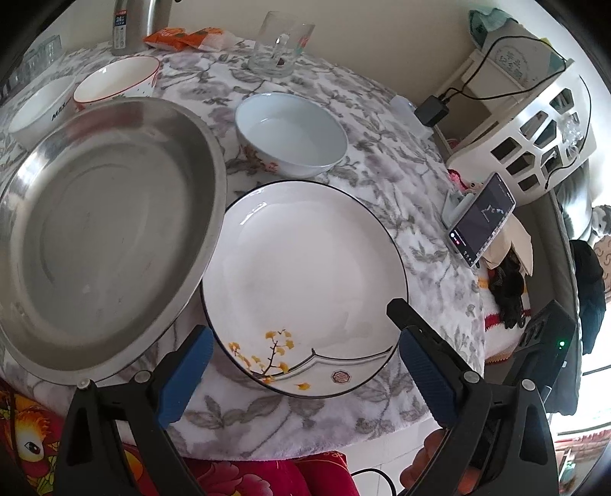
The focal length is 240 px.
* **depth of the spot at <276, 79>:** 29.5 centimetres.
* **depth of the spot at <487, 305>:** 32.4 centimetres.
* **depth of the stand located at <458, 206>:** 29.4 centimetres.
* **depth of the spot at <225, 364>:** 15.9 centimetres.
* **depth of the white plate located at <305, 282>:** 20.4 centimetres.
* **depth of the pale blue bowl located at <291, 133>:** 22.8 centimetres.
